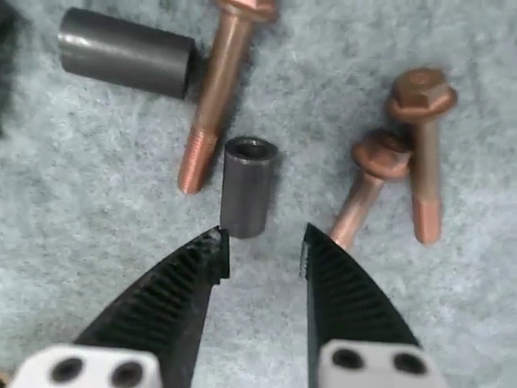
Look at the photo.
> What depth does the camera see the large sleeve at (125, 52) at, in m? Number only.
0.101
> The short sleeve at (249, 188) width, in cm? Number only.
2.0
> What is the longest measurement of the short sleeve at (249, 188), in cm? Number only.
4.0
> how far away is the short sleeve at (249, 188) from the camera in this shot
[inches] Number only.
5.1
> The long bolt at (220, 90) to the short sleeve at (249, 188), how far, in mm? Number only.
37
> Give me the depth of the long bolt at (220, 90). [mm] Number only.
110
